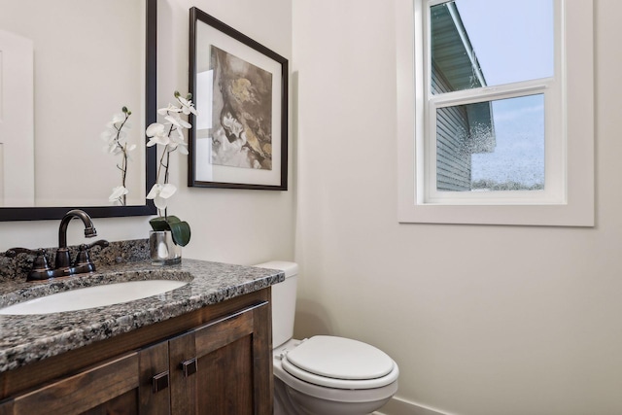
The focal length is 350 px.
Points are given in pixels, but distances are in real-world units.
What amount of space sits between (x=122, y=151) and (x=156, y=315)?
703mm

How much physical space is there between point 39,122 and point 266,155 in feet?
3.17

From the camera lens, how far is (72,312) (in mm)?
662

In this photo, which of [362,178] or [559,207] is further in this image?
[362,178]

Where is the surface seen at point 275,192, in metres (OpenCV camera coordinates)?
(-0.19, -0.08, 1.87)

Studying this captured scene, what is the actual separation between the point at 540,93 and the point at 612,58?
0.25 metres

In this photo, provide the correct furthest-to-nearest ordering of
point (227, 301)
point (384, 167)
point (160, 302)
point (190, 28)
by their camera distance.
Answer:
point (384, 167)
point (190, 28)
point (227, 301)
point (160, 302)

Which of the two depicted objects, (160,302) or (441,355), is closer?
(160,302)

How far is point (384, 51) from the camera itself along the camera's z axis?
5.58 ft

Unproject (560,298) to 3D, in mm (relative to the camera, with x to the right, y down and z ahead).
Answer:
(973, 356, 1352)

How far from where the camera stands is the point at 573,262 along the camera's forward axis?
1323 mm

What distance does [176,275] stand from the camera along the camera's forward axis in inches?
40.9

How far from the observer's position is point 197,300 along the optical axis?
78 cm

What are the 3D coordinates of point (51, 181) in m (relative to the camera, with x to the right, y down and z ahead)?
(-0.75, -0.08, 1.00)

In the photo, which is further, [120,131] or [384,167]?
[384,167]

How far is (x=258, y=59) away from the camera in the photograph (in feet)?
5.64

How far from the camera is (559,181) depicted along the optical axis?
140 centimetres

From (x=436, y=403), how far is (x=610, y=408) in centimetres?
64

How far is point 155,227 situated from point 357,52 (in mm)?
1303

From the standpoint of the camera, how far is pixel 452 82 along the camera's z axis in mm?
1681

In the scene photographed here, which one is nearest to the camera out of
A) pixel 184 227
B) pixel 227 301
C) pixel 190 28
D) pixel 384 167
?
pixel 227 301

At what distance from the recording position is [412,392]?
5.44 feet

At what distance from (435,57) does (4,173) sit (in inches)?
69.3
